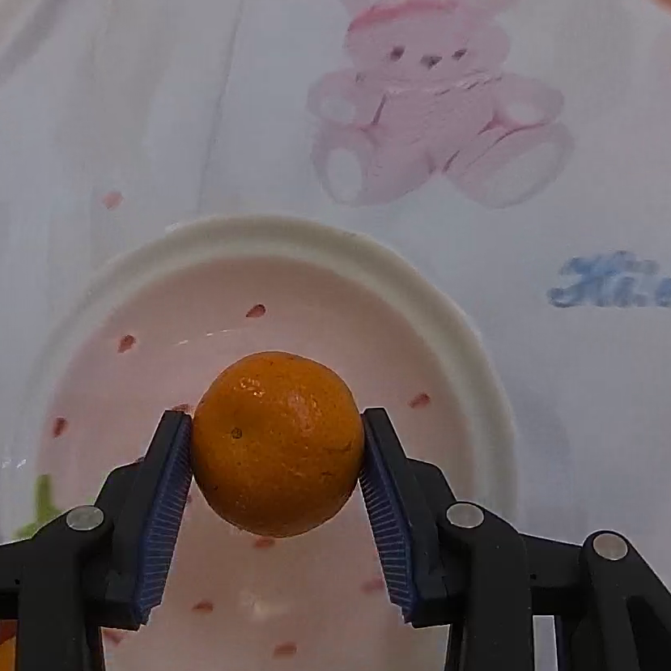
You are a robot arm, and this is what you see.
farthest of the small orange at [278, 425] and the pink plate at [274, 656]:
The pink plate.
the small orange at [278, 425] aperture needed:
3.9 cm.
